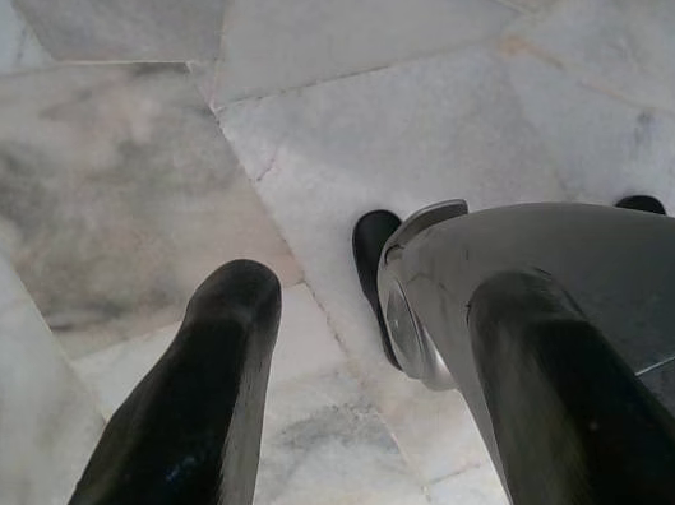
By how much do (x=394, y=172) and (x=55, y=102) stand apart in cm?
38.9

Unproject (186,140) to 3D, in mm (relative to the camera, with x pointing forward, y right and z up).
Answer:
(578, -171, 125)

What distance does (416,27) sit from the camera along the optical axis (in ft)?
1.872

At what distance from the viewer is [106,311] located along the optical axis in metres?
0.590

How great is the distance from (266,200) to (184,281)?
0.133m

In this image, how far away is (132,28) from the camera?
568mm

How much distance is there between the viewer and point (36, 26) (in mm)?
568

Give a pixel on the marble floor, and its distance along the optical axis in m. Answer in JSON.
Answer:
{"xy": [96, 193], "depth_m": 0.581}

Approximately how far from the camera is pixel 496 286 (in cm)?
9.4

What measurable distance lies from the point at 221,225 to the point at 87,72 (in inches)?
8.83

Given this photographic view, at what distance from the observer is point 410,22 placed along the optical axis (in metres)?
0.570

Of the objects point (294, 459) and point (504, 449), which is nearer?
point (504, 449)

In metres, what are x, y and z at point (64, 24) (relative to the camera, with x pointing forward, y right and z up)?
(0.568, -0.302, 0.251)

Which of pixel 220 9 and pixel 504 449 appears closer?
pixel 504 449

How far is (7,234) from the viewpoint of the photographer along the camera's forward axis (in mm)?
584

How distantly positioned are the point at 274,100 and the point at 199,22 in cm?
11.7

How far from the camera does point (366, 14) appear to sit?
1.867 feet
